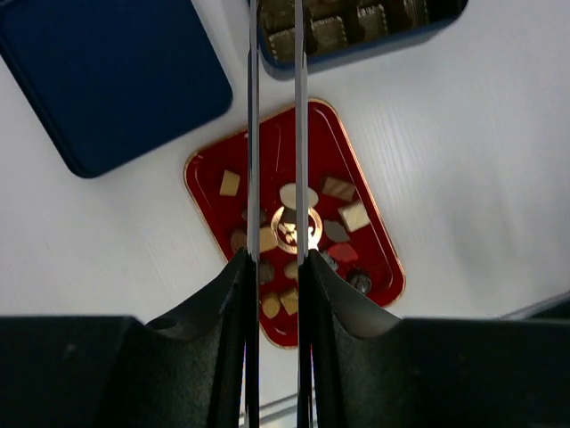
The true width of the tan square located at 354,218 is 1.0 inches.
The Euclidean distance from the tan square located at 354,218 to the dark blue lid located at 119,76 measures 11.0 inches.
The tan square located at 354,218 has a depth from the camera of 14.5 inches.
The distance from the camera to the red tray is 14.6 inches.
